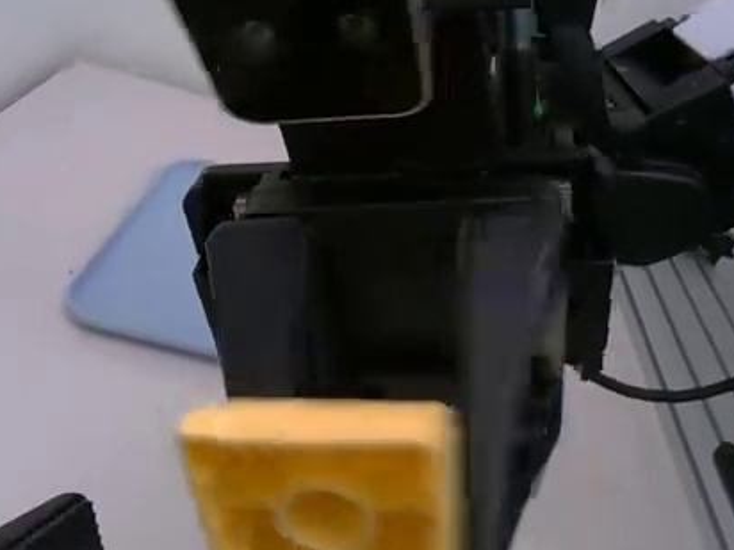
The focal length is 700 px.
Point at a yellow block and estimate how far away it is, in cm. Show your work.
Pixel: (328, 501)
Opposite edges: (210, 546), (456, 544)
Apparent size = sqrt((456 - 210)^2 + (546 - 544)^2) = 246 px
True size ≈ 3.3 cm
Distance from the camera = focal length * true size / apparent size = 700 * 3.3 / 246 = 9.4 cm
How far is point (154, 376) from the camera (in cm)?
47.7
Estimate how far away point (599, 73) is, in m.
0.219
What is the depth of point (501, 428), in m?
0.115
